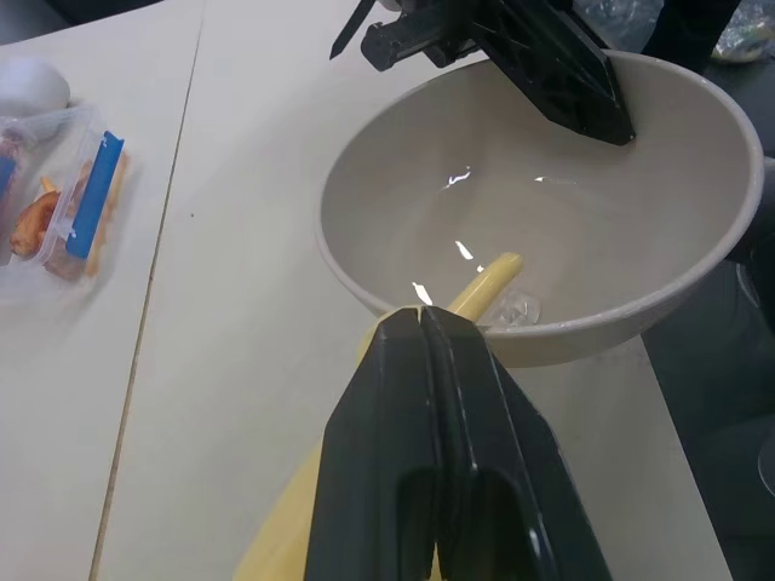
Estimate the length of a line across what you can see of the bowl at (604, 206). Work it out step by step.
Physical size ~ 12.6 cm
Edge pixels: (318, 228), (760, 195)
Size in the image = sqrt((760 - 318)**2 + (228 - 195)**2) = 443 px
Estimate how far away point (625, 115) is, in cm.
16.2
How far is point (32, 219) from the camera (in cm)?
38.5
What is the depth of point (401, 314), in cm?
9.0
